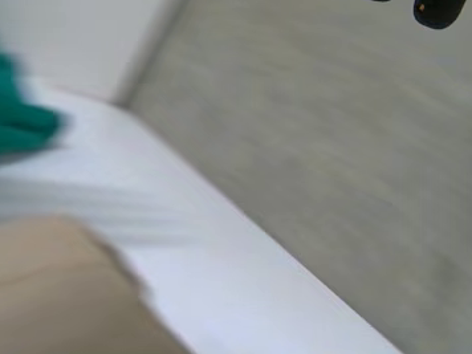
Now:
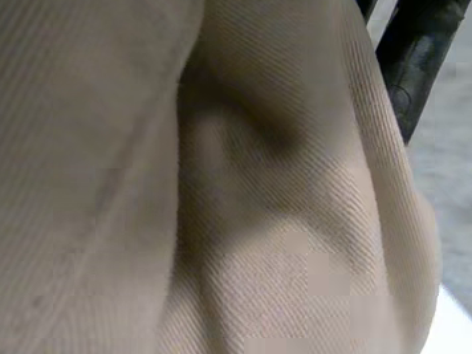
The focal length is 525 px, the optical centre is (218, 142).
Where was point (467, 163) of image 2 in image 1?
out of view
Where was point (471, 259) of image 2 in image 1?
out of view
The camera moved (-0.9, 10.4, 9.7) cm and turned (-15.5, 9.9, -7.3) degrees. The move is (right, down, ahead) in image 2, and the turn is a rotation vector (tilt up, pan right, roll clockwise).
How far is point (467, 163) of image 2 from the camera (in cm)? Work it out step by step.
Same point in image 1: out of view, so can't triangulate
Depth ≈ 51.0 cm
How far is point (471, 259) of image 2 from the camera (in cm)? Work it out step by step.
Same point in image 1: out of view, so can't triangulate
Depth ≈ 50.8 cm
